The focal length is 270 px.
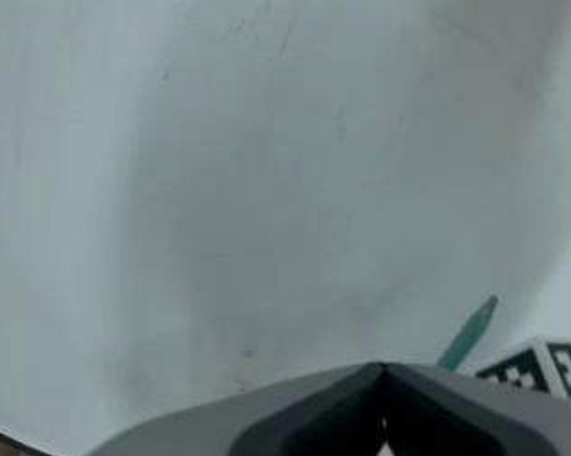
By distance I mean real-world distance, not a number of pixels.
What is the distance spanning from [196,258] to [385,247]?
189 mm

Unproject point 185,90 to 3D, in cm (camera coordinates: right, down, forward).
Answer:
(-8.3, -10.7, 21.2)

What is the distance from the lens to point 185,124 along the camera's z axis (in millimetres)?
223

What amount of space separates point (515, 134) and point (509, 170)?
42mm

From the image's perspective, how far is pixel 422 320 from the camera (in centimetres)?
31.7

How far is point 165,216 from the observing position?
0.25 m

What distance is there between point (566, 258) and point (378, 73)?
0.42 metres

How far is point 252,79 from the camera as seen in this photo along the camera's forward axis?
0.21 meters

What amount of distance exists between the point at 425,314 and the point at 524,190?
0.20 meters

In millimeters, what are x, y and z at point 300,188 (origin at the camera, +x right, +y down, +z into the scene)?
(12, -35, 245)

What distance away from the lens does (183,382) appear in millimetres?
345

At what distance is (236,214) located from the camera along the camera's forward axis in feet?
0.83

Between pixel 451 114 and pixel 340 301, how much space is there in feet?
0.75

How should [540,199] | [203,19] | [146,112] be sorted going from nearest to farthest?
[203,19]
[146,112]
[540,199]

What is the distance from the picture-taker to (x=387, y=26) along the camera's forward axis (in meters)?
0.19

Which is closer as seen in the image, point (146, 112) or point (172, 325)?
point (146, 112)

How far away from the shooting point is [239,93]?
0.699ft

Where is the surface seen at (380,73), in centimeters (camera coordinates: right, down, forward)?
(7.3, -13.1, 20.3)

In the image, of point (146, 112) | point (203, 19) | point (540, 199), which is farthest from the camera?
point (540, 199)

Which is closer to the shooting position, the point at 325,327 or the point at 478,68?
the point at 478,68

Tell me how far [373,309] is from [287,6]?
0.31 metres

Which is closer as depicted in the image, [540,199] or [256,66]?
[256,66]

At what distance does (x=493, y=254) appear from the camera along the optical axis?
0.28 meters
